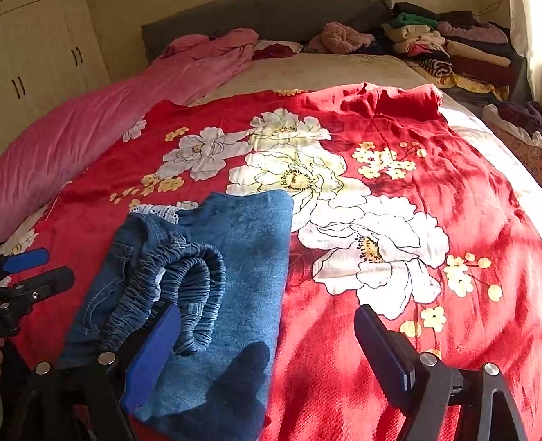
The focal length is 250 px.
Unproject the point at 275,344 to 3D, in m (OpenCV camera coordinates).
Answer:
(0.003, 0.088, 0.164)

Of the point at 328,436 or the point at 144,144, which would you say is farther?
the point at 144,144

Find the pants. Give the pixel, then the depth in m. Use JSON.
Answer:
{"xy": [229, 299], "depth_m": 0.191}

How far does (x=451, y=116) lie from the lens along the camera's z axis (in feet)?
1.53

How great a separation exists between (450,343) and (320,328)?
10.6 centimetres

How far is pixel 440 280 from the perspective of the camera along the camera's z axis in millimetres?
179

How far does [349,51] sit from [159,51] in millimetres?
1632

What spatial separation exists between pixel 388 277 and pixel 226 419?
0.548 feet

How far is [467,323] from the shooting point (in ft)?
0.47

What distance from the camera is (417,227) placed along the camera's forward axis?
0.22 metres

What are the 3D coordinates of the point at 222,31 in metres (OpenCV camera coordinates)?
(-0.380, -1.544, 1.586)

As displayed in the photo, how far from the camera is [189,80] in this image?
800 mm

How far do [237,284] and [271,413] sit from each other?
4.14 inches

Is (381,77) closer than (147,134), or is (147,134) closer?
(147,134)

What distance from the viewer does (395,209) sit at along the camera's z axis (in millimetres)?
242

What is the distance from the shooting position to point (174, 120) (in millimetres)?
612

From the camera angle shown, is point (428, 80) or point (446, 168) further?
point (428, 80)

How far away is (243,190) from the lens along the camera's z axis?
0.31m
